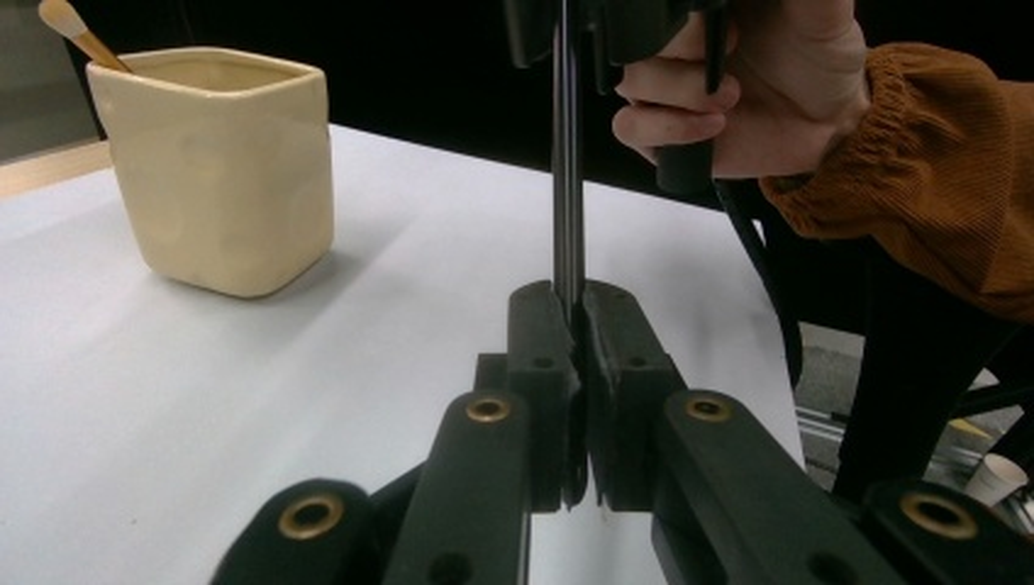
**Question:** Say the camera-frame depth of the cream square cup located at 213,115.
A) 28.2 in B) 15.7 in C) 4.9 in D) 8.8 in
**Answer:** D

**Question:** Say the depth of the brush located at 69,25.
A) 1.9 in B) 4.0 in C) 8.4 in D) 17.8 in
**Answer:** C

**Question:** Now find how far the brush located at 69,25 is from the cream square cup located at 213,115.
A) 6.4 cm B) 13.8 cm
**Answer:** A

